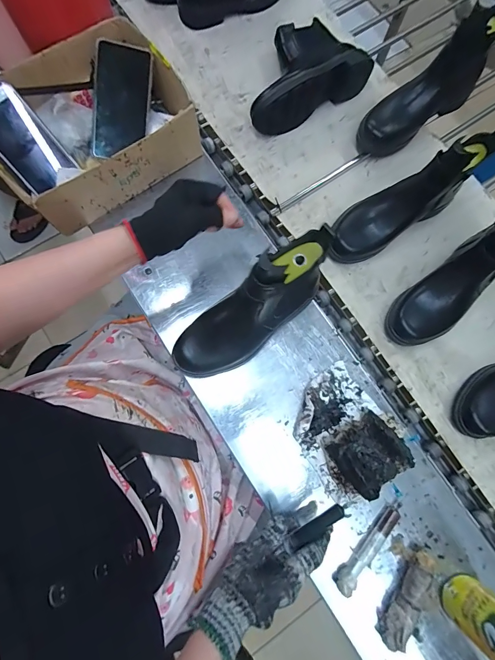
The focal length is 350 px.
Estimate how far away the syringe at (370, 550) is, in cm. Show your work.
Edges: (395, 503), (338, 589)
Actual size ≈ 13.8 cm
Size in pixels = sqrt((395 - 338)^2 + (589 - 503)^2) = 103 px
Distance = focal length * actual size / size in pixels = 350 * 13.8 / 103 = 46.9 cm
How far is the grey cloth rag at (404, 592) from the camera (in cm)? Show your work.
Edges: (426, 552), (386, 645)
Actual size ≈ 13.1 cm
Size in pixels = sqrt((426 - 386)^2 + (645 - 552)^2) = 101 px
Distance = focal length * actual size / size in pixels = 350 * 13.1 / 101 = 45.4 cm
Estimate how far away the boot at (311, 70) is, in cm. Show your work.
Edges: (254, 127), (372, 60)
Actual size ≈ 23.9 cm
Size in pixels = sqrt((372 - 254)^2 + (127 - 60)^2) = 136 px
Distance = focal length * actual size / size in pixels = 350 * 23.9 / 136 = 61.5 cm
